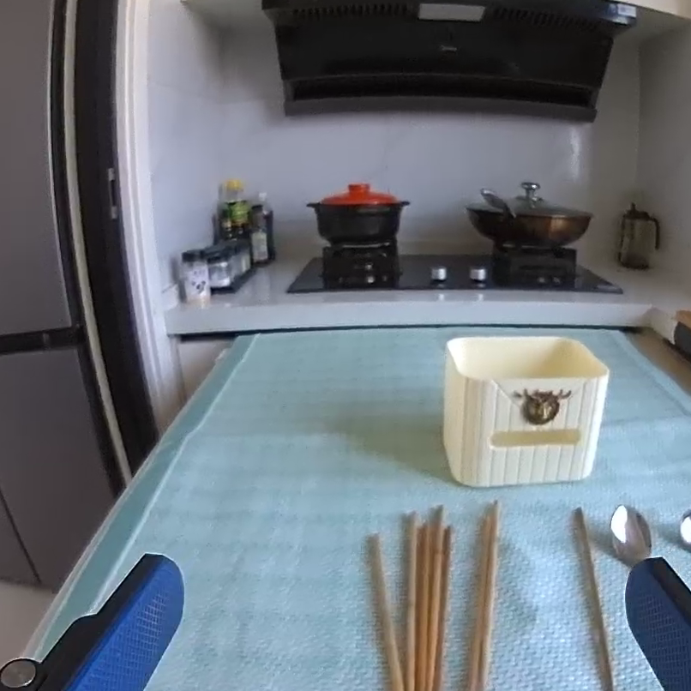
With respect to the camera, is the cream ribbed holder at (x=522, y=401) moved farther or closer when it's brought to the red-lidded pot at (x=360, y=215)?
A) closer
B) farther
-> B) farther
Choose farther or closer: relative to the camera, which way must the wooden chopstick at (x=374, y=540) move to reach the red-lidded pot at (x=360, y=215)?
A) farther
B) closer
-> A) farther
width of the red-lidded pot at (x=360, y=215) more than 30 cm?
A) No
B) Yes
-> A) No
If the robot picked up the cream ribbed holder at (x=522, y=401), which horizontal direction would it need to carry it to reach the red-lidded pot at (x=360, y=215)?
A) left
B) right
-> A) left
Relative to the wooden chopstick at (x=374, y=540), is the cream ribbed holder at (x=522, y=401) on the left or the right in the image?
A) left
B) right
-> B) right
